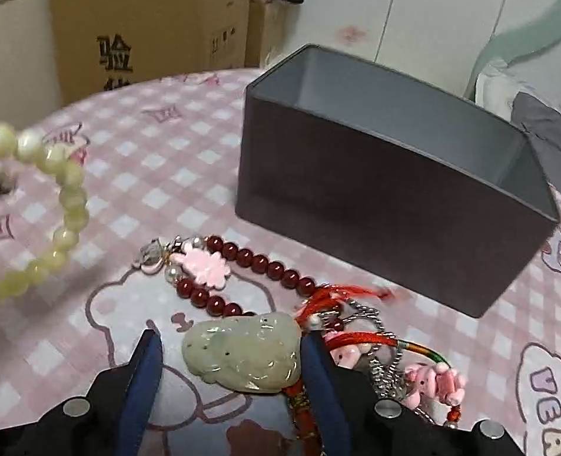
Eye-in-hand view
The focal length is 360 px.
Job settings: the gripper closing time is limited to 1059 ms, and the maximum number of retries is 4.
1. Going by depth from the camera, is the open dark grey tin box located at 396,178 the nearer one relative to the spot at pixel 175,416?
no
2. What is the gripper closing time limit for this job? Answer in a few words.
1059 ms
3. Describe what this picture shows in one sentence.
A gripper's dark fingers are at a pale green carved pendant on a checked cloth, among beaded jewellery and chains, with an open dark box behind.
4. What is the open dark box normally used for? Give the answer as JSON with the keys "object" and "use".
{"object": "open dark box", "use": "holding or storing small items"}
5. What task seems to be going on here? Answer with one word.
Grasping
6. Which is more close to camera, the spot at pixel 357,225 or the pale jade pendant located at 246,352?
pale jade pendant located at 246,352
